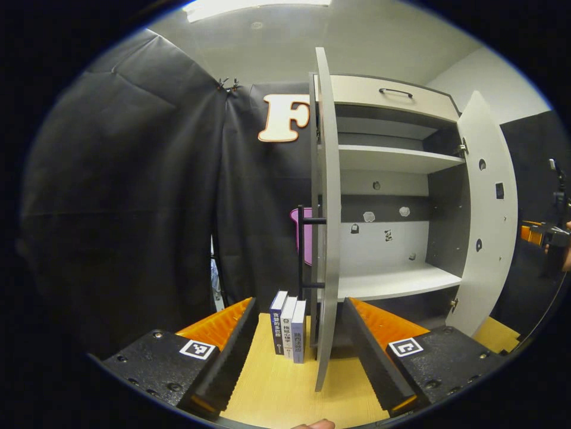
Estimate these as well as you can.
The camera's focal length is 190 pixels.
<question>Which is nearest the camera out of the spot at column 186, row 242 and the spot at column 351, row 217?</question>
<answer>The spot at column 186, row 242</answer>
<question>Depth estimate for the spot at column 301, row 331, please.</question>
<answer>458 millimetres</answer>
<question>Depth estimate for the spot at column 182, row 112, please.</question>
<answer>502 millimetres</answer>
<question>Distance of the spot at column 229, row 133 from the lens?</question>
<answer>788 millimetres</answer>
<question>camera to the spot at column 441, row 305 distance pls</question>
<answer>441 millimetres</answer>
